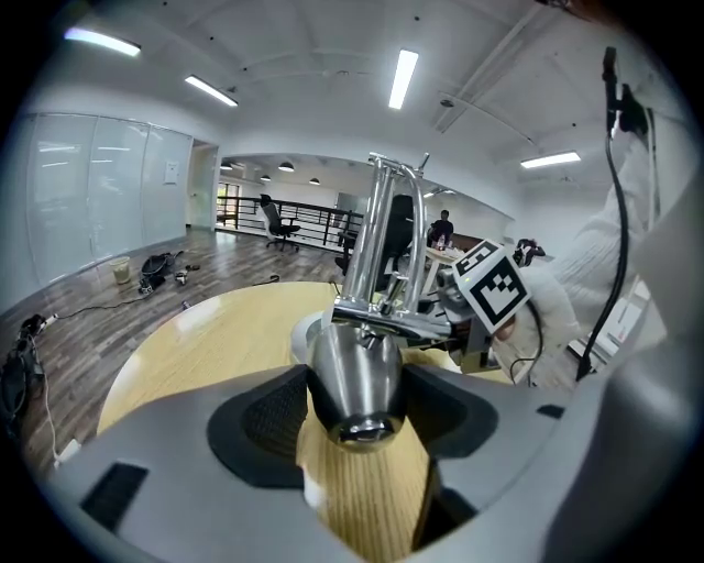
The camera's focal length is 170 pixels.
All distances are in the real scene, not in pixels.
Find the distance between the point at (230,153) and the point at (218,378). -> It's about 5.47 m.
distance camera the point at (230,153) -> 3.03 m, roughly.
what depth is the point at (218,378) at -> Around 0.14 m.
